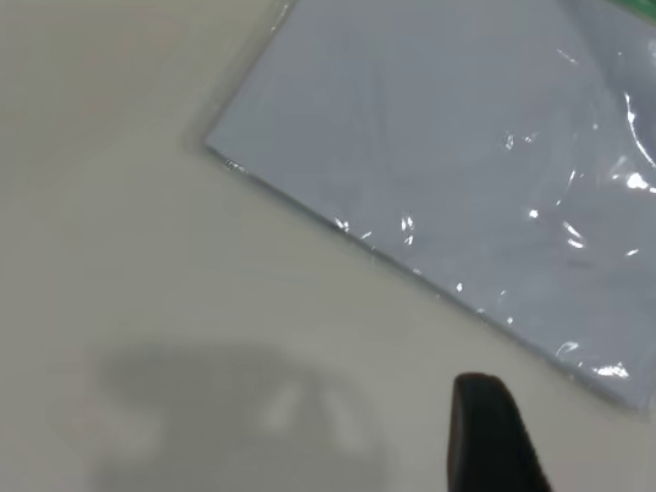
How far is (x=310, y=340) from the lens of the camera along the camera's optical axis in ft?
1.44

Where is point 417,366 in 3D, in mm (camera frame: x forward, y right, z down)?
(443, 53, 72)

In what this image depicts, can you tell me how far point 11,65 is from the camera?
443mm

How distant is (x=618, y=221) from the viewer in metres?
0.46

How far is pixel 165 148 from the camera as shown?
0.45 metres

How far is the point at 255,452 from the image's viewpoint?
42.2 centimetres

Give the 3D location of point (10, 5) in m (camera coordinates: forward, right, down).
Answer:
(0.450, -0.188, -0.143)

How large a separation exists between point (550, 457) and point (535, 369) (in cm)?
5.2

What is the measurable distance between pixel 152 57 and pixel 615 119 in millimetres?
289

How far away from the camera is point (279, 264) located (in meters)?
0.44

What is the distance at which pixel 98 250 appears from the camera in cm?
43.1

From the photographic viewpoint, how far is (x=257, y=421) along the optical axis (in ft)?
1.39

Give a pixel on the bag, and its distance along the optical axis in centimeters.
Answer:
[478,162], 46.1 centimeters

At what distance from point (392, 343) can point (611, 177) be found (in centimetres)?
17.1

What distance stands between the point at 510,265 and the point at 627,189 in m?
0.09
